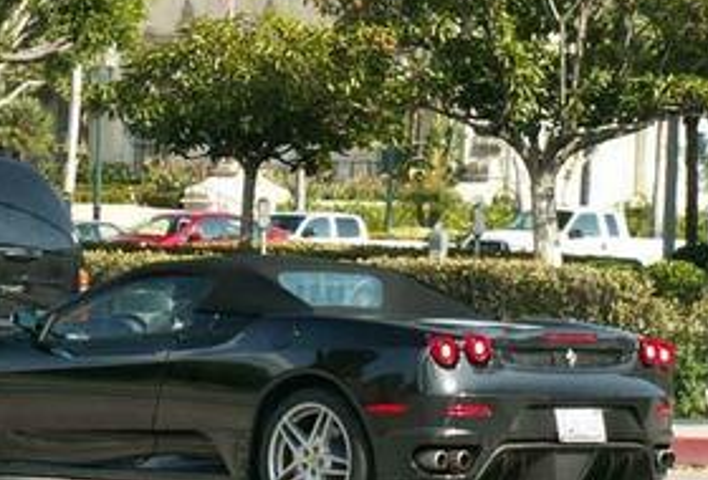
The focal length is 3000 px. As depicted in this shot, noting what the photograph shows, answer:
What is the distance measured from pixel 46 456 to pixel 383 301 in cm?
199

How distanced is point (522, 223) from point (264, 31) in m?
14.9

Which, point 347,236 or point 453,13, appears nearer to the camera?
point 453,13

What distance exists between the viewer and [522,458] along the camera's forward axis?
14282 mm

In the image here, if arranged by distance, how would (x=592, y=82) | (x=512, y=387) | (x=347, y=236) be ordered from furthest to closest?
(x=347, y=236) > (x=592, y=82) > (x=512, y=387)

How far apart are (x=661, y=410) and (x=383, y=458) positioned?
166cm

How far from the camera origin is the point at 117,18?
52.7 meters

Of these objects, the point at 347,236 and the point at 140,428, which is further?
the point at 347,236

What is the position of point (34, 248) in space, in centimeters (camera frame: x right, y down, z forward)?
(-237, 6, 2212)

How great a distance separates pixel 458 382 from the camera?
14077mm

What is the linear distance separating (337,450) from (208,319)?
1123 millimetres

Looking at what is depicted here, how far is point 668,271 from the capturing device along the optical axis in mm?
45395

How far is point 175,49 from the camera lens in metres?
53.5

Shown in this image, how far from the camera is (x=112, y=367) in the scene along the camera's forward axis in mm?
15265

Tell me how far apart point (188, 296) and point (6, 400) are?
1.22 meters

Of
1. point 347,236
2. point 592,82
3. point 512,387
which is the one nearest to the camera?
point 512,387

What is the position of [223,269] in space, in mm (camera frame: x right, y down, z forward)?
(-661, 147, 15214)

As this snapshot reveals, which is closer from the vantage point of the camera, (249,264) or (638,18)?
(249,264)

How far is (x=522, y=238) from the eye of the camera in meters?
62.2

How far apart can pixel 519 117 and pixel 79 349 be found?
103 feet

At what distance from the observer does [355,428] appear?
1419 centimetres

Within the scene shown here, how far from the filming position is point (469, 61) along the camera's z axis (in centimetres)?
4661

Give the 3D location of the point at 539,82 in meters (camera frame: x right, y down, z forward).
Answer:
(2.85, -2.42, 46.29)
